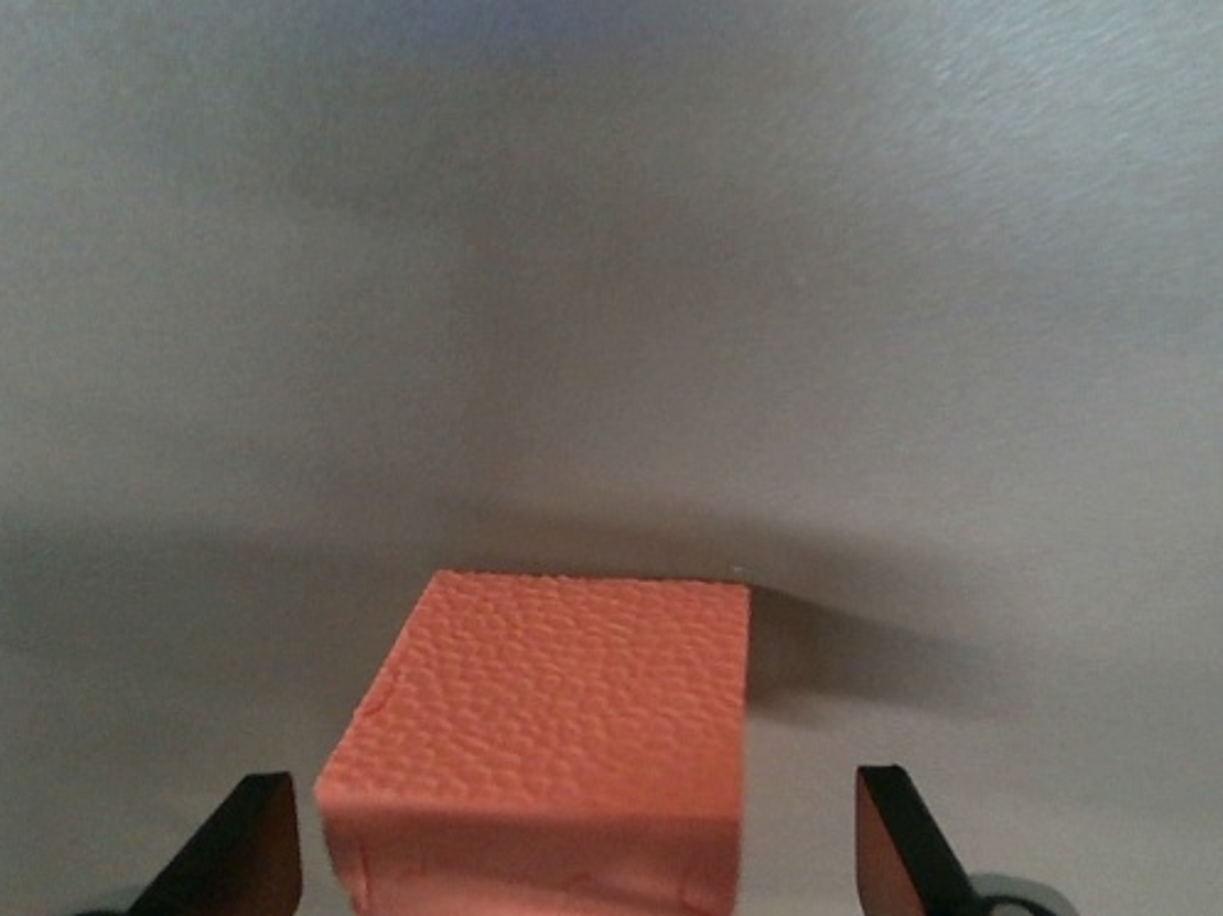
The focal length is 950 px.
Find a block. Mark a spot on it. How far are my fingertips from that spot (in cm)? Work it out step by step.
Where the fingertips would meet: pixel (579, 791), depth ≈ 16.4 cm
Block: pixel (529, 787), depth ≈ 12.8 cm
Forward = object depth − fingertip depth = 12.8 − 16.4 = -3.6 cm
Right of the fingertips ≈ -0.4 cm
Down from the fingertips ≈ -1.4 cm
Straight-line distance = √(forward² + right² + down²) = √((-3.6)² + (-0.4)² + (-1.4)²) = 3.9 cm
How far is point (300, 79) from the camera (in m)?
0.150
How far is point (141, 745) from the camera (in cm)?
20.3
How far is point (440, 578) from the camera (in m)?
0.178
